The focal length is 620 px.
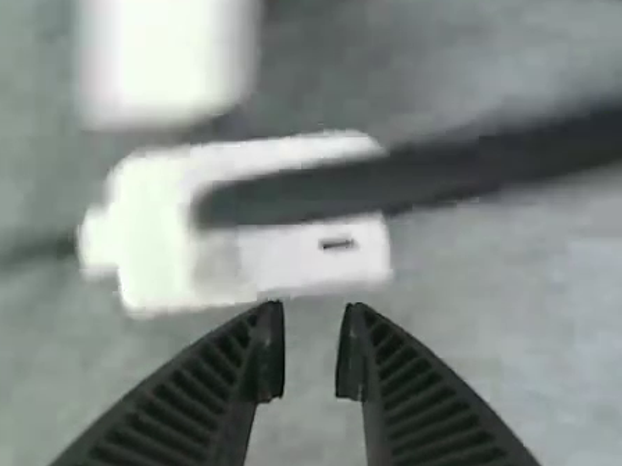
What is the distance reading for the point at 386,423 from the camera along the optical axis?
95 mm

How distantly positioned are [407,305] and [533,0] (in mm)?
69

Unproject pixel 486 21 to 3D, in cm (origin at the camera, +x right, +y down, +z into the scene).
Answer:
(3.5, -4.2, 12.4)

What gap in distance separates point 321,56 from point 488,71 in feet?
0.11

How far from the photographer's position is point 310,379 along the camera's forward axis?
146mm

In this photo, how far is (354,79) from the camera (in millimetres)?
129

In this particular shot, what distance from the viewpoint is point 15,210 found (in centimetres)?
14.4

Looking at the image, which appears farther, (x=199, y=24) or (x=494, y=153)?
(x=494, y=153)

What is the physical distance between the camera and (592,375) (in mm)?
139

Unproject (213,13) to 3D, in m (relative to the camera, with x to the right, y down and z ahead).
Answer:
(-0.016, -0.035, 0.101)

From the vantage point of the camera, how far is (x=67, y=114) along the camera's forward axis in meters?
0.14

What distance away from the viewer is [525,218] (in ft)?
0.43

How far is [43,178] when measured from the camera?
0.14m

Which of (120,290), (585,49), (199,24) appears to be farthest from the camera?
(120,290)

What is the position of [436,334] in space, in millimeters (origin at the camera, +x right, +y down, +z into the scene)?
(28, 23, 140)

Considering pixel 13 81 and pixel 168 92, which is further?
pixel 13 81

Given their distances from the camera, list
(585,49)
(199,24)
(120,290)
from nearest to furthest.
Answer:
(199,24), (585,49), (120,290)

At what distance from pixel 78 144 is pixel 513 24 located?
0.312 feet

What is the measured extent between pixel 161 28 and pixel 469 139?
6.5 cm

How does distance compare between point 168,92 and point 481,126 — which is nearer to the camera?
point 168,92

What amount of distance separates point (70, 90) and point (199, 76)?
4.7 centimetres

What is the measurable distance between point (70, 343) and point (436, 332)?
0.280ft

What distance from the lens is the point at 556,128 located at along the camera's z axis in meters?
0.13
